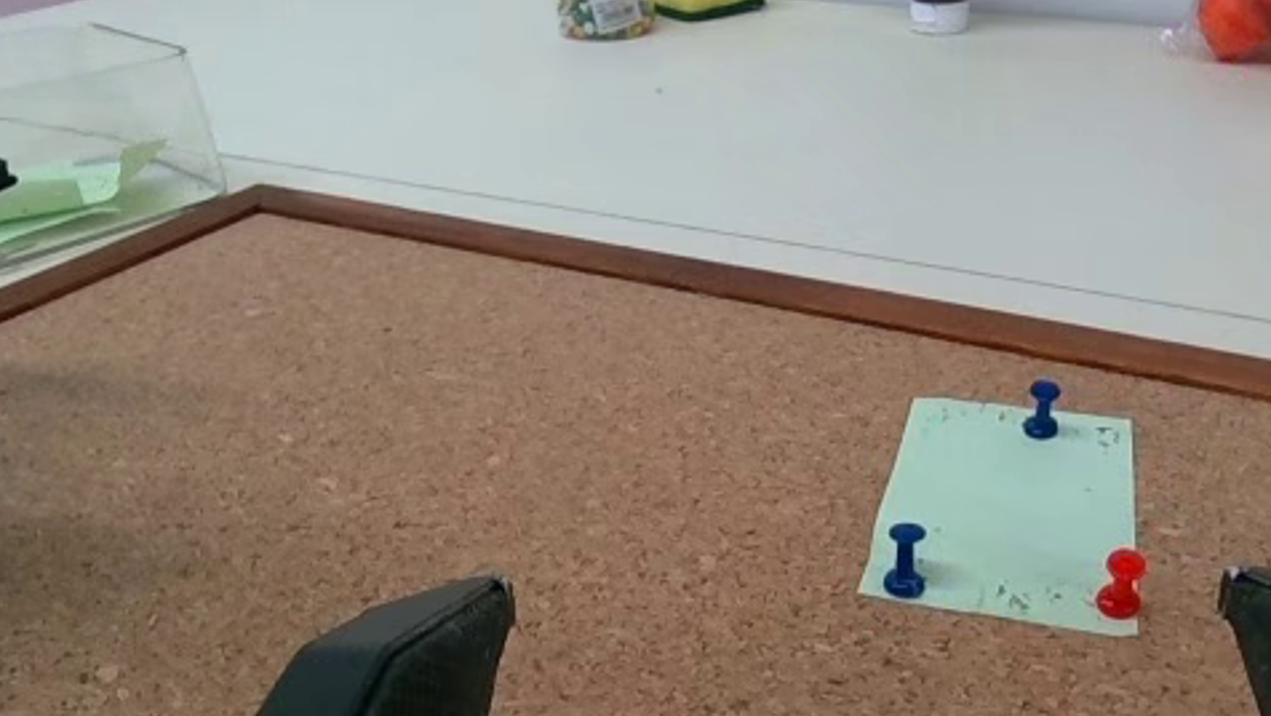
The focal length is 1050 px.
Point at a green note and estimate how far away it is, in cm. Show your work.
Pixel: (1002, 514)
Edges: (890, 483), (1135, 523)
Size in pixels = √((1135 − 890)² + (523 − 483)²) = 248 px
True size ≈ 5.1 cm
Distance = focal length × true size ÷ size in pixels = 1050 × 5.1 ÷ 248 = 21.6 cm
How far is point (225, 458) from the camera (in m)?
0.242
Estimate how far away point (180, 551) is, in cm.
21.3
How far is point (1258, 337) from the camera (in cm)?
30.8
